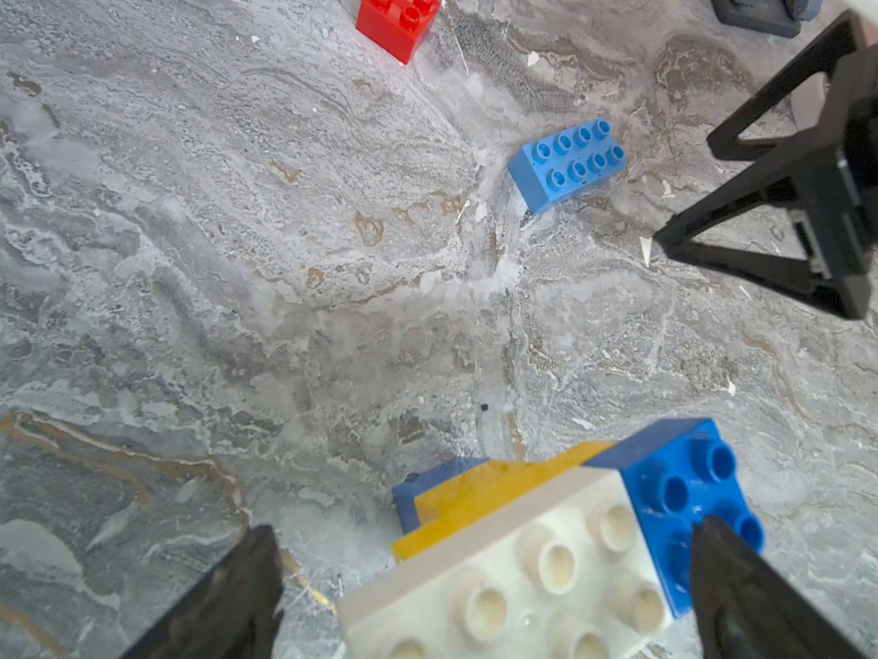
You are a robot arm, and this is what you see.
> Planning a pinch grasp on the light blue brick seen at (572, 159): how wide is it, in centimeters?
It measures about 3.1 cm.
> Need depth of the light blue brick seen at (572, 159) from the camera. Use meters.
0.262 m or so.
